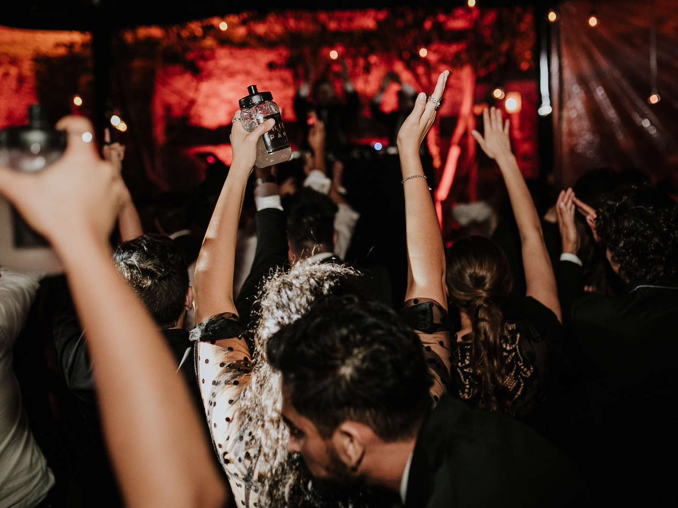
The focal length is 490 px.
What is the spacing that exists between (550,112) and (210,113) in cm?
366

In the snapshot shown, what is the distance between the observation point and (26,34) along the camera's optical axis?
17.1 ft

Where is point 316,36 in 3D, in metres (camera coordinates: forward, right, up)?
(5.38, -0.25, 2.43)

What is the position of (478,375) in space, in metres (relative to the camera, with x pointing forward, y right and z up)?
(1.63, 0.47, -0.41)

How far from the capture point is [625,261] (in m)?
1.68

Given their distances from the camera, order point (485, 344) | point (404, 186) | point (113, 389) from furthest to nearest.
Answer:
point (485, 344) > point (404, 186) > point (113, 389)

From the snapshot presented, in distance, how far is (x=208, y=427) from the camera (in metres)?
1.24

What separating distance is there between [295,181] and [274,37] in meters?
2.51

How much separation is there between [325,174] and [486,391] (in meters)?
2.02

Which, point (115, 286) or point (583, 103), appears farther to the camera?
point (583, 103)

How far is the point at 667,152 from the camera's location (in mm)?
5302

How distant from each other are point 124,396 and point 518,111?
5.50m

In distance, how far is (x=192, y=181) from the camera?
5567mm

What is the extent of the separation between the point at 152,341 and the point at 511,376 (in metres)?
1.29

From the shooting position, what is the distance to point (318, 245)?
7.50ft

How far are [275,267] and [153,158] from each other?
4.22 m

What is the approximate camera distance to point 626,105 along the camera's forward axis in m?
5.23

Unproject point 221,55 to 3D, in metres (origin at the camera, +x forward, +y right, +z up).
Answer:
(5.47, -1.31, 2.23)

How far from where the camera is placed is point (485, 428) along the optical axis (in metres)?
0.91

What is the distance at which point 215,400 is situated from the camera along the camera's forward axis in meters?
1.12

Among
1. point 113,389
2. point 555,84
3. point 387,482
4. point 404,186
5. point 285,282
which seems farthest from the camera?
point 555,84

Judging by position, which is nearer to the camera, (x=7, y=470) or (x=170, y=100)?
(x=7, y=470)

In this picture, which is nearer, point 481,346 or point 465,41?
point 481,346
